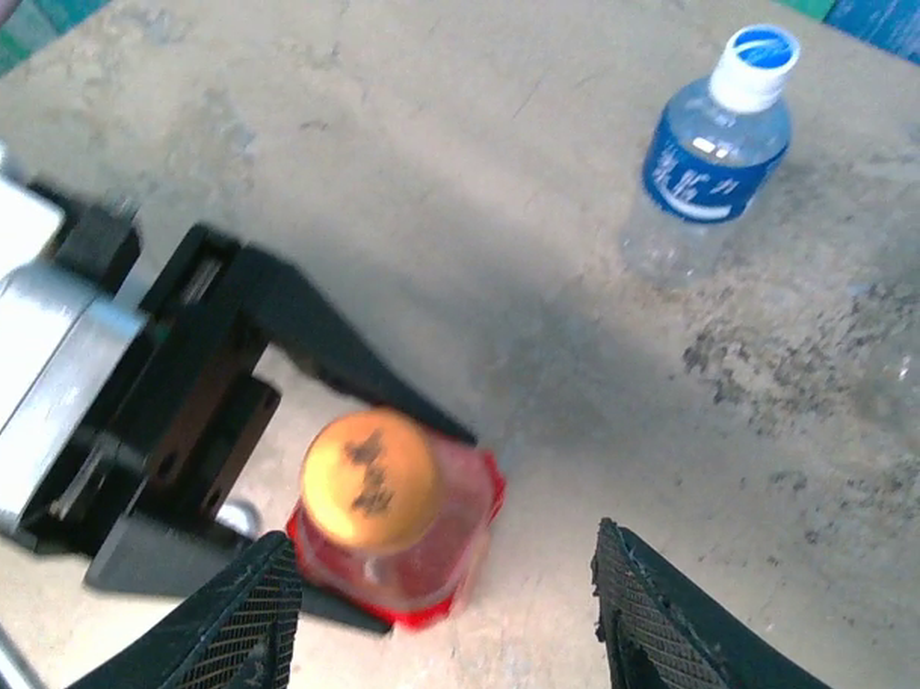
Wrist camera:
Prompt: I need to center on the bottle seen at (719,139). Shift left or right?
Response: Pretty sure it's right.

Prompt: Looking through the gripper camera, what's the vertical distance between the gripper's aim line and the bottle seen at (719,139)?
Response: Should be 1.4 in up.

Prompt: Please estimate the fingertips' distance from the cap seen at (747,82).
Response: My estimate: 10.2 in.

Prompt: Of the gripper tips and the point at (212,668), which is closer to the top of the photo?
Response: The gripper tips are closer to the top edge than the point at (212,668).

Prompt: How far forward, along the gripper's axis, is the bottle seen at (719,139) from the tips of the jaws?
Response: Around 9.1 in forward.

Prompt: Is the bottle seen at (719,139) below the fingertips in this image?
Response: No.

